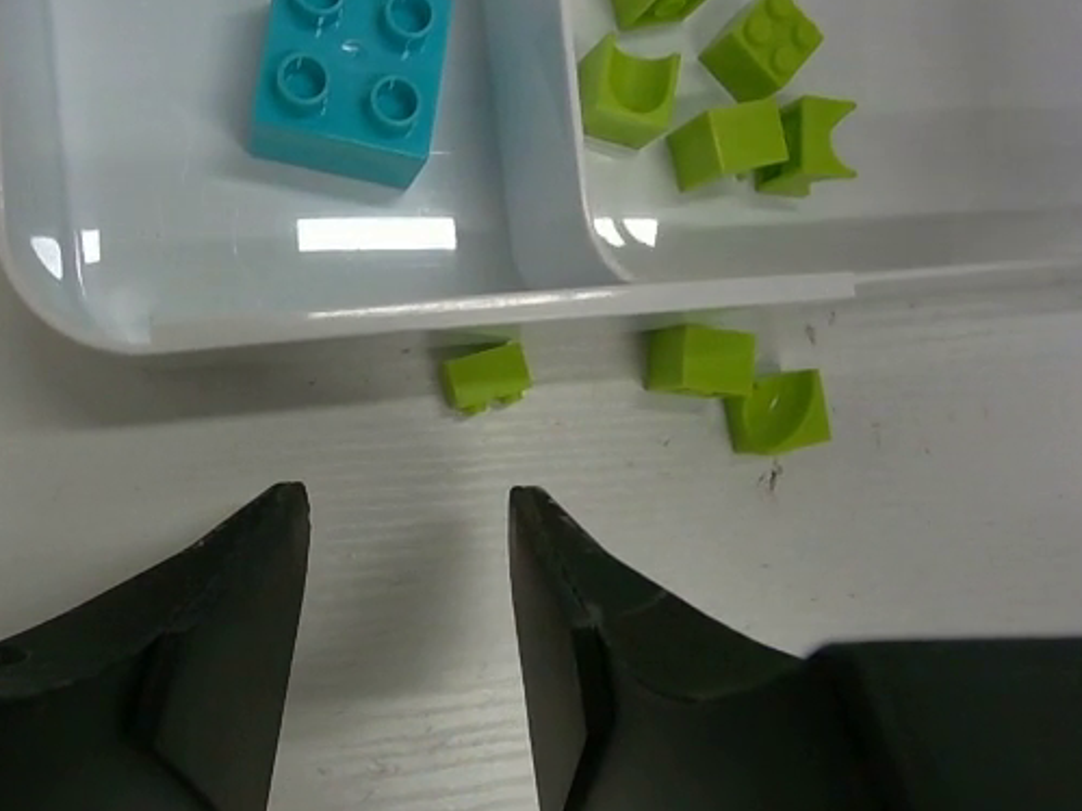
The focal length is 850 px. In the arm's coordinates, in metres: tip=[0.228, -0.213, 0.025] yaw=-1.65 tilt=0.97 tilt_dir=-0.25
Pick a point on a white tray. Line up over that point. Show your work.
White tray: at (974, 7)
Going straight down, the gripper lands at: (398, 498)
Gap right in the picture ≈ 0.138 m
Gap up in the picture ≈ 0.114 m
Picture right, in the arm's axes = (cos(yaw), sin(yaw)) = (cos(-1.65), sin(-1.65)) = (-0.079, -0.997)
Picture up, in the arm's axes = (-sin(yaw), cos(yaw)) = (0.997, -0.079)
Move = gap right · picture right + gap up · picture up = 0.138 · (-0.079, -0.997) + 0.114 · (0.997, -0.079) = (0.103, -0.147) m
Target = tip + move = (0.228, -0.213) + (0.103, -0.147) = (0.331, -0.360) m
Distance to move = √(0.103² + (-0.147)²) = 0.179 m
Already lined up (within 0.02 m)? 0.179 ≥ 0.02, so no
